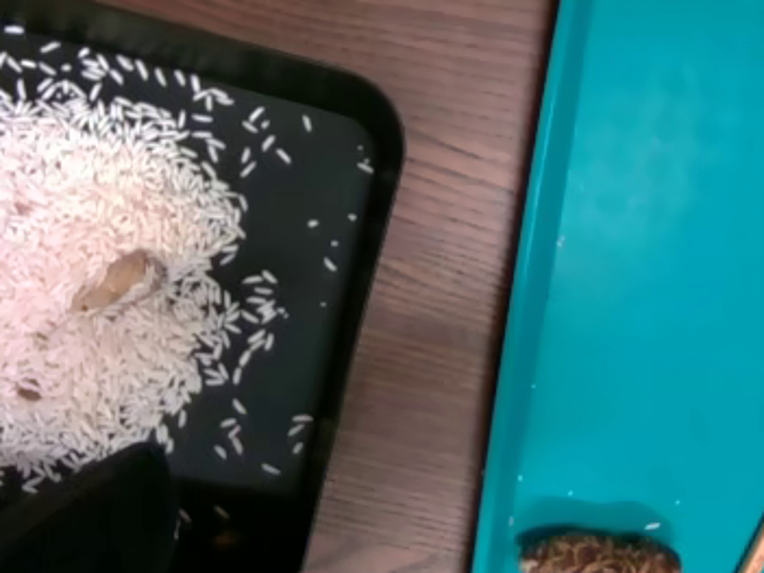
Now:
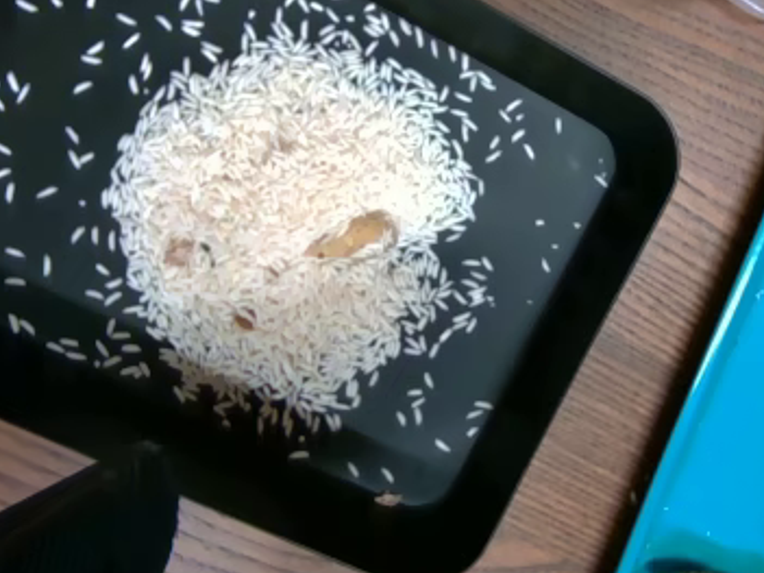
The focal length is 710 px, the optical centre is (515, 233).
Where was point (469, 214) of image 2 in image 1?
[237, 232]
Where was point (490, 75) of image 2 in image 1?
[224, 89]
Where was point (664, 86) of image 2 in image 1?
[410, 59]
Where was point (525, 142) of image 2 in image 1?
[277, 148]
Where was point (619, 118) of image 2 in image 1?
[357, 103]
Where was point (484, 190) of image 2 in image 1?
[247, 205]
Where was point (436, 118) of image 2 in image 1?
[180, 145]
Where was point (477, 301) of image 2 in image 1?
[269, 316]
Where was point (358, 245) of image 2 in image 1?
[121, 289]
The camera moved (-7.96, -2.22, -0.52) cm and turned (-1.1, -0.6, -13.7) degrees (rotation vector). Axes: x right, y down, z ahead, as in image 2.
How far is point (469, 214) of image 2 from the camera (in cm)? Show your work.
Match in image 1: (237, 232)
Lens distortion: small
With the camera's turn undone = (237, 232) rotated by (1.1, 0.6, 13.7) degrees = (255, 154)
Parallax in x = 255 − 469 = -214 px
Pixels from centre = 255 − 515 = -260 px
Depth = (focal length × move right − pixels from centre × move ahead) ÷ parallax = (710 × (-7.96) − (-260) × (-0.52)) ÷ (-214) = (-5651.6 − 135.2) ÷ (-214) = -5786.8 ÷ (-214) = 27.0 cm
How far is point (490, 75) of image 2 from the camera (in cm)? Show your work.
Match in image 1: (224, 89)
Lens distortion: small
With the camera's turn undone = (224, 89) rotated by (1.1, 0.6, 13.7) degrees = (275, 11)
Parallax in x = 275 − 490 = -215 px
Pixels from centre = 275 − 515 = -240 px
Depth = (focal length × move right − pixels from centre × move ahead) ÷ parallax = (710 × (-7.96) − (-240) × (-0.52)) ÷ (-215) = (-5651.6 − 124.8) ÷ (-215) = -5776.4 ÷ (-215) = 26.9 cm
